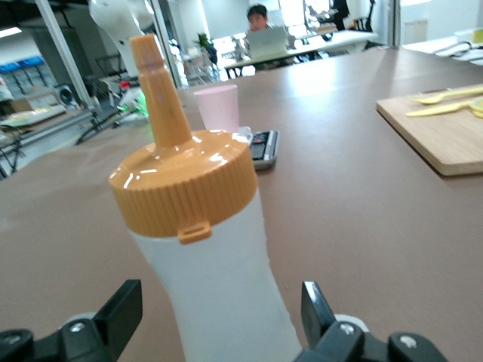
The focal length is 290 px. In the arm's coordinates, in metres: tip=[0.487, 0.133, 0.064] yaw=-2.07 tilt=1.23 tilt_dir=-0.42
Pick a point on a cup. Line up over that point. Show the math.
Cup: pixel (217, 108)
Spot straight below the gripper: (249, 361)
Gap right in the picture ~ -0.025 m
Gap up in the picture ~ 0.379 m
Picture right, in the arm's axes = (cos(yaw), sin(yaw)) = (cos(-2.07), sin(-2.07)) = (-0.479, -0.878)
Picture up, in the arm's axes = (-sin(yaw), cos(yaw)) = (0.878, -0.479)
Move = gap right * picture right + gap up * picture up = -0.025 * (-0.479, -0.878) + 0.379 * (0.878, -0.479) = (0.345, -0.160) m
Goal = tip + move = (0.487, 0.133) + (0.345, -0.160) = (0.832, -0.027) m
Distance to move = sqrt(0.345**2 + (-0.160)**2) = 0.380 m
Lined up before moving (within 0.02 m)? 0.380 >= 0.02, so no
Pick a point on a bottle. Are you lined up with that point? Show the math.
Bottle: pixel (207, 249)
Spot straight below the gripper: (249, 361)
Gap right in the picture ~ 0.013 m (measured in the arm's xy plane; from this camera angle, the point appears left of the landing spot)
Gap up in the picture ~ -0.047 m (measured in the arm's xy plane; from this camera angle, the point appears above the landing spot)
Picture right, in the arm's axes = (cos(yaw), sin(yaw)) = (cos(-2.07), sin(-2.07)) = (-0.479, -0.878)
Picture up, in the arm's axes = (-sin(yaw), cos(yaw)) = (0.878, -0.479)
Move = gap right * picture right + gap up * picture up = 0.013 * (-0.479, -0.878) + (-0.047) * (0.878, -0.479) = (-0.047, 0.011) m
Goal = tip + move = (0.487, 0.133) + (-0.047, 0.011) = (0.440, 0.144) m
Distance to move = sqrt((-0.047)**2 + 0.011**2) = 0.048 m
Lined up (within 0.02 m)? 0.048 >= 0.02, so no
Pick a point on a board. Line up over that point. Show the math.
Board: pixel (438, 132)
Spot straight below the gripper: (249, 361)
Gap right in the picture ~ 0.291 m
Gap up in the picture ~ 0.286 m
Picture right, in the arm's axes = (cos(yaw), sin(yaw)) = (cos(-2.07), sin(-2.07)) = (-0.479, -0.878)
Picture up, in the arm's axes = (-sin(yaw), cos(yaw)) = (0.878, -0.479)
Move = gap right * picture right + gap up * picture up = 0.291 * (-0.479, -0.878) + 0.286 * (0.878, -0.479) = (0.112, -0.392) m
Goal = tip + move = (0.487, 0.133) + (0.112, -0.392) = (0.599, -0.259) m
Distance to move = sqrt(0.112**2 + (-0.392)**2) = 0.408 m
Lined up before moving (within 0.02 m)? 0.408 >= 0.02, so no
